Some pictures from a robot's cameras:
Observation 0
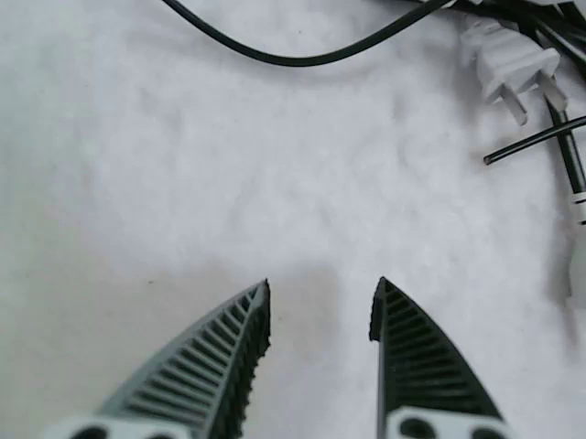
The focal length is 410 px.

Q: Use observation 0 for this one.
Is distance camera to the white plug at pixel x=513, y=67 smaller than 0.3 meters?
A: yes
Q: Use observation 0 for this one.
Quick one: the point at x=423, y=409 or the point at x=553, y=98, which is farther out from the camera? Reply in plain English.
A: When the point at x=553, y=98 and the point at x=423, y=409 are compared by camera distance, the farther is the point at x=553, y=98.
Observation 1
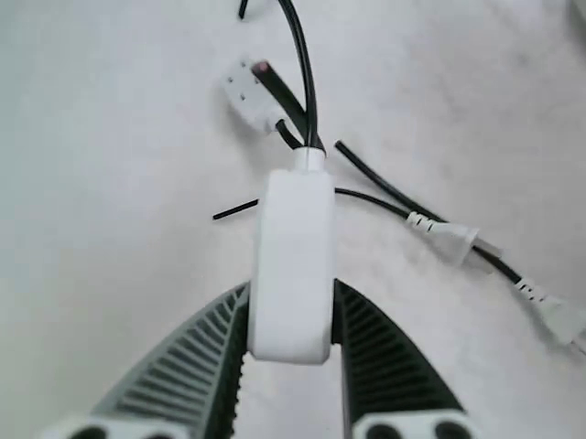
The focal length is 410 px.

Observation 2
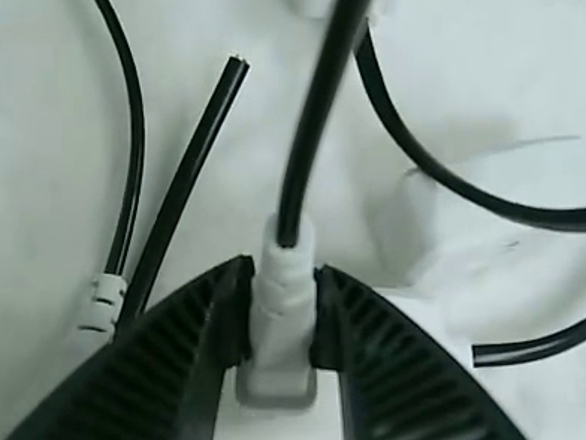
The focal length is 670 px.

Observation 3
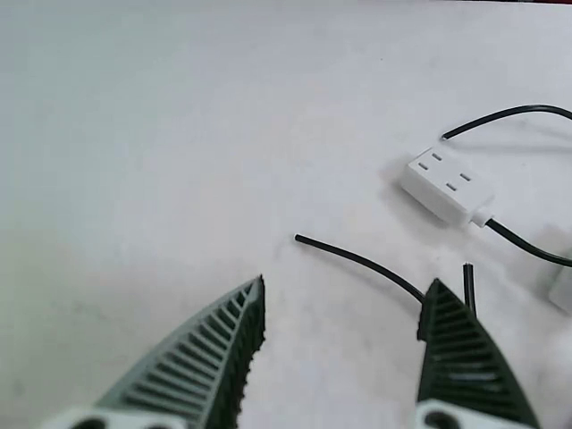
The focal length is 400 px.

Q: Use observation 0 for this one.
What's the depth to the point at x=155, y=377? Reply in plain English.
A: The point at x=155, y=377 has a depth from the camera of 0.088 meters.
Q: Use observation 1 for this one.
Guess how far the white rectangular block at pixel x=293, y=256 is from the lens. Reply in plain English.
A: The range from the camera to the white rectangular block at pixel x=293, y=256 is 0.112 meters.
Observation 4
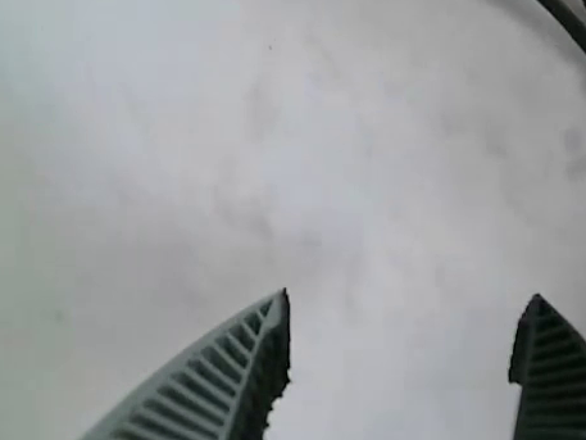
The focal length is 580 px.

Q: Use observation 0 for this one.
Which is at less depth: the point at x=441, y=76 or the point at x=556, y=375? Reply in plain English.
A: Of the point at x=441, y=76 and the point at x=556, y=375, the one in front from the camera's view is the point at x=556, y=375.
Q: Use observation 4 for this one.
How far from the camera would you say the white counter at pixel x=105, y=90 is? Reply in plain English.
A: The white counter at pixel x=105, y=90 lies at roughly 0.219 meters from the camera.
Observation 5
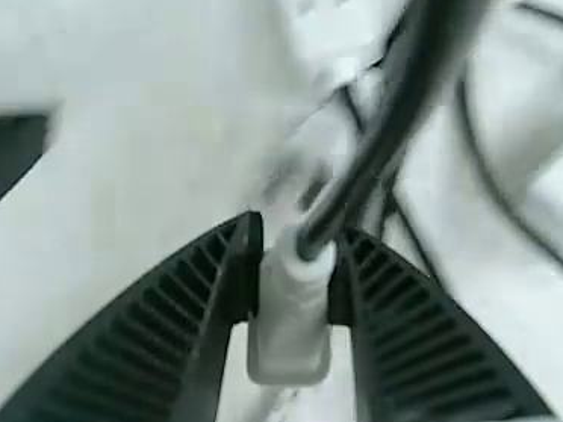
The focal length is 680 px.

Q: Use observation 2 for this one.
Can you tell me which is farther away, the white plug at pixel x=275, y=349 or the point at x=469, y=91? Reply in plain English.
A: Between the white plug at pixel x=275, y=349 and the point at x=469, y=91, the greater distance from the camera belongs to the point at x=469, y=91.
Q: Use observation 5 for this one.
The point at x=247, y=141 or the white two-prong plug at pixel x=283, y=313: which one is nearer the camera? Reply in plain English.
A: Of the white two-prong plug at pixel x=283, y=313 and the point at x=247, y=141, the one nearer the lens is the white two-prong plug at pixel x=283, y=313.
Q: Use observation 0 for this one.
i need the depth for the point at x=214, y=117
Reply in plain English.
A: The point at x=214, y=117 appears at a camera distance of 0.154 meters.
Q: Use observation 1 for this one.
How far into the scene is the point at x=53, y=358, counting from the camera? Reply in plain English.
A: Along the camera's viewing axis, the point at x=53, y=358 is 0.318 meters out.
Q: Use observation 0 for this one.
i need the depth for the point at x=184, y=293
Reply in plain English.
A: The z-distance from the camera to the point at x=184, y=293 is 0.141 meters.
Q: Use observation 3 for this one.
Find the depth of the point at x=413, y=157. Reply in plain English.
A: Along the camera's viewing axis, the point at x=413, y=157 is 0.279 meters out.
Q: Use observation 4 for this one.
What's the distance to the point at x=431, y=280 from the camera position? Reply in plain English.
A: The point at x=431, y=280 appears at a camera distance of 0.191 meters.
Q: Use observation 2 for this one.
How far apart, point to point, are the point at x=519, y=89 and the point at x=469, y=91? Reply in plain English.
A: Measured point to point, the point at x=519, y=89 and the point at x=469, y=91 are 0.015 meters apart.
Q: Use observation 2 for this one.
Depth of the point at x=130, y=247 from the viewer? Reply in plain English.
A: Seen from the camera, the point at x=130, y=247 lies at a depth of 0.166 meters.
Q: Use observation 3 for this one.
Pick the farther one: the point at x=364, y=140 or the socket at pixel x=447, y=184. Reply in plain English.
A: Ranking the point at x=364, y=140 and the socket at pixel x=447, y=184 by depth, the farther comes out as the point at x=364, y=140.
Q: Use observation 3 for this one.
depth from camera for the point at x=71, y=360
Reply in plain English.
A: Seen from the camera, the point at x=71, y=360 lies at a depth of 0.212 meters.
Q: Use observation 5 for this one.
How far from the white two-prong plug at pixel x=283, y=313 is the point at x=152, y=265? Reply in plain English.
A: The vector from the point at x=152, y=265 to the white two-prong plug at pixel x=283, y=313 has a length of 0.100 meters.
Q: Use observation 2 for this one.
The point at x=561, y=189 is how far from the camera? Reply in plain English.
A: The range from the camera to the point at x=561, y=189 is 0.149 meters.
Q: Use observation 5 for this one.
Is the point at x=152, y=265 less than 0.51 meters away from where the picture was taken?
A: yes
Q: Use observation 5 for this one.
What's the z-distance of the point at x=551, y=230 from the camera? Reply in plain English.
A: The picture puts the point at x=551, y=230 at a depth of 0.190 meters.
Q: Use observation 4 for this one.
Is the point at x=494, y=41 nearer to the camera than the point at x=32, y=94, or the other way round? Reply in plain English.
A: Of the point at x=32, y=94 and the point at x=494, y=41, the lower depth value goes to the point at x=494, y=41.
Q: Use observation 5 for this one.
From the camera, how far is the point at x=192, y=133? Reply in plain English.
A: The distance from the camera to the point at x=192, y=133 is 0.227 meters.
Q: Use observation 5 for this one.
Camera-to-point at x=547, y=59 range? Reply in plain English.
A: Looking through the camera, the point at x=547, y=59 is about 0.214 meters away.
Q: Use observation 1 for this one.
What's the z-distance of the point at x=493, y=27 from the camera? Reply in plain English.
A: From where the picture was taken, the point at x=493, y=27 is about 0.234 meters away.
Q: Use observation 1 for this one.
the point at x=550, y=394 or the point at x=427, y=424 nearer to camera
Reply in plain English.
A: Weighing the point at x=550, y=394 against the point at x=427, y=424 for camera distance, the nearer is the point at x=427, y=424.
